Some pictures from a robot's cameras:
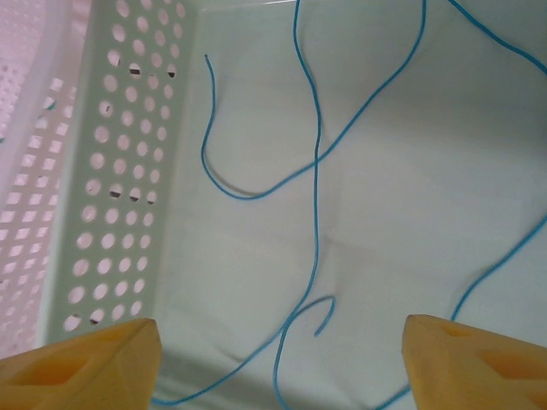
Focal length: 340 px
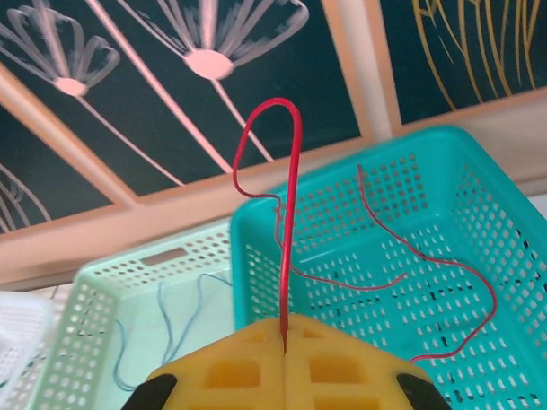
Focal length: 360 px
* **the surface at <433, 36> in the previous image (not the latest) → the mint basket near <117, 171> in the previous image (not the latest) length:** 0.201 metres
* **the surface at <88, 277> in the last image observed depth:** 0.490 metres
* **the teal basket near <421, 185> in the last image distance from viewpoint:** 0.393 metres
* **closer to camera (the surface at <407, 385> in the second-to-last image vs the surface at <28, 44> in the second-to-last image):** The surface at <407, 385> in the second-to-last image
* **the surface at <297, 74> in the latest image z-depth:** 0.337 metres
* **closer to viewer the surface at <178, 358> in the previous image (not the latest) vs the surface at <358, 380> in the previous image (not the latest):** The surface at <358, 380> in the previous image (not the latest)
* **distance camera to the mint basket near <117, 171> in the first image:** 0.199 metres
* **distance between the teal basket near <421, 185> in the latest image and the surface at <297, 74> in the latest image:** 0.184 metres
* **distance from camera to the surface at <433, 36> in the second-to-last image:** 0.198 metres
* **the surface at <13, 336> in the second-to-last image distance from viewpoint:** 0.216 metres
